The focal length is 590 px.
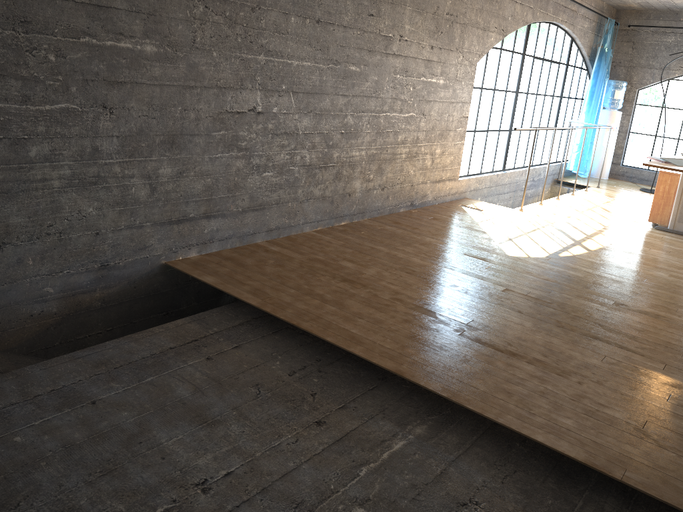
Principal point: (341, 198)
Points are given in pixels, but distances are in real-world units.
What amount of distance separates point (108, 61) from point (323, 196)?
6.30 ft

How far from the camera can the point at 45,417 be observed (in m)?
1.99

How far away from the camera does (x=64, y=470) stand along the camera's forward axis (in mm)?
1755

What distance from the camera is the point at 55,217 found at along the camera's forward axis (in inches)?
109

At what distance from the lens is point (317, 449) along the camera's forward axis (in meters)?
1.99

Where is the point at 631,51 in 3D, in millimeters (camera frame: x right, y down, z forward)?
(4339, -2214, 8814)

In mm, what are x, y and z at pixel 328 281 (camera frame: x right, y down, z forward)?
(-74, 466, 3336)

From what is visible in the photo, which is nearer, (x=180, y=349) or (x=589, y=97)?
(x=180, y=349)

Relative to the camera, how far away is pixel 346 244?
4.08m

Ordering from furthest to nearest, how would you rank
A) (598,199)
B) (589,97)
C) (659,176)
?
(589,97) > (598,199) > (659,176)

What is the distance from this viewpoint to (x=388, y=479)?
6.16 feet

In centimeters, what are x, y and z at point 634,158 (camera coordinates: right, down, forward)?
(1143, -158, 2296)

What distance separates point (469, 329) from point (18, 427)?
195 centimetres

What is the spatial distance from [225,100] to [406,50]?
1900 millimetres

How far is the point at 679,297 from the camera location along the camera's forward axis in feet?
12.4

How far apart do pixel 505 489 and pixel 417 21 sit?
373 centimetres

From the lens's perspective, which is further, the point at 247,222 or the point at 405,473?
the point at 247,222

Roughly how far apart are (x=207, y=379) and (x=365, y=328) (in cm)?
79

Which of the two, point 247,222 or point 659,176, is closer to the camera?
point 247,222

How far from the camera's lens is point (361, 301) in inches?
122

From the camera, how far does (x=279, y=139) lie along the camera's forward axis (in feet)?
12.6

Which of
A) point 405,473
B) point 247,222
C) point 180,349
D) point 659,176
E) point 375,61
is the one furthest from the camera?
point 659,176

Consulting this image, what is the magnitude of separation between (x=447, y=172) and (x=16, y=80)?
4.07 metres
